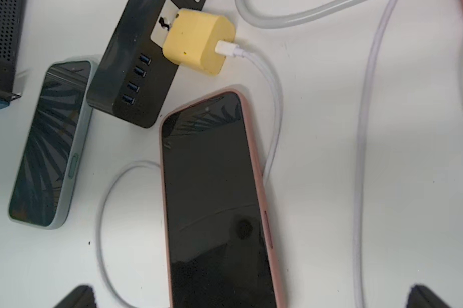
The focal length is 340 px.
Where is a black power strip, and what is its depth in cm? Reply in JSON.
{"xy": [155, 22], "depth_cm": 25.8}
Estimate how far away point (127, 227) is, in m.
0.268
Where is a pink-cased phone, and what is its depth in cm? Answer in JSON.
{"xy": [220, 220], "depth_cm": 22.1}
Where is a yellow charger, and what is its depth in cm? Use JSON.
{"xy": [197, 40], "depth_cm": 25.4}
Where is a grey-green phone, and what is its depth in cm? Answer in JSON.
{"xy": [51, 143], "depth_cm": 31.8}
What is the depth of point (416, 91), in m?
0.205
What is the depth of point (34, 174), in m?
0.316
